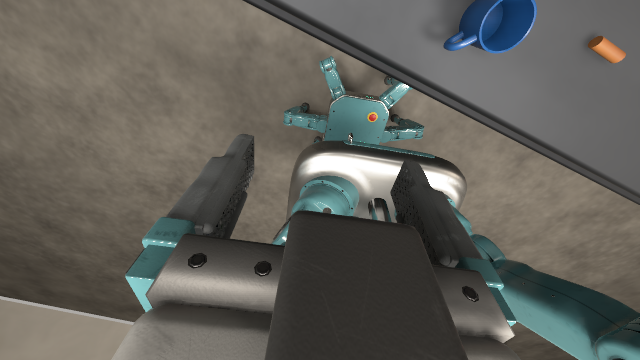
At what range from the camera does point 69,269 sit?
2.46 m

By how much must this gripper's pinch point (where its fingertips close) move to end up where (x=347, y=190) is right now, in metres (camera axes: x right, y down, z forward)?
(0.064, 0.035, 0.436)

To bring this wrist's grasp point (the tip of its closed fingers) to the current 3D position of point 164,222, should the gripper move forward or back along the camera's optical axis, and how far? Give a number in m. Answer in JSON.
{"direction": "back", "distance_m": 0.075}

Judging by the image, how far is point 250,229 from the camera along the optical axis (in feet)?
6.59

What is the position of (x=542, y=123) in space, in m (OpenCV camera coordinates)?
(0.475, -0.121, 0.510)

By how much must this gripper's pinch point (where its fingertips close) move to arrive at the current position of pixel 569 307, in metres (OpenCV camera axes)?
(0.322, 0.177, 0.155)

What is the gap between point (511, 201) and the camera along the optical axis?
5.705 feet

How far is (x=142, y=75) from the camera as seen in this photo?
1.29 meters

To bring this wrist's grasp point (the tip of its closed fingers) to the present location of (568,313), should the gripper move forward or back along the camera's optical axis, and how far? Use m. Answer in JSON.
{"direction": "forward", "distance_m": 0.149}

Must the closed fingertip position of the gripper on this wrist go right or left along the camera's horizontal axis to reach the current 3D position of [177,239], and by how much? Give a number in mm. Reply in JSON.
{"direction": "left", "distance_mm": 52}

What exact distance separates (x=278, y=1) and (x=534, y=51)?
46.3 centimetres

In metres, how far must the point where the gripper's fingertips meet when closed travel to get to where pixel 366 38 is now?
0.37

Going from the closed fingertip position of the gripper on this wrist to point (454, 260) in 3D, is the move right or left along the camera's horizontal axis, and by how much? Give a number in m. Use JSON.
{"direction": "right", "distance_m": 0.048}

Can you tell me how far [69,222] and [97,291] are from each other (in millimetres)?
1208

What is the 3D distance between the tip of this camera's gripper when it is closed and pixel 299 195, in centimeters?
50.5

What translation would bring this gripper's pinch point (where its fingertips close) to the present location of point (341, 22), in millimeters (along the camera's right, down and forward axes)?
(33, -264, 256)

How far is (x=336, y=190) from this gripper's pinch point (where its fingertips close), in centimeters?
43.0

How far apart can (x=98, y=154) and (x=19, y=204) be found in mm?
1038

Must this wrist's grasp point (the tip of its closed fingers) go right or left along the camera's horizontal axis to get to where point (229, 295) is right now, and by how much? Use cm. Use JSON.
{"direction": "left", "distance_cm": 2.7}

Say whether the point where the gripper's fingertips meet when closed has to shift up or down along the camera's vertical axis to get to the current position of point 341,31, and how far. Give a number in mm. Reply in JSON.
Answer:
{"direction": "up", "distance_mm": 253}
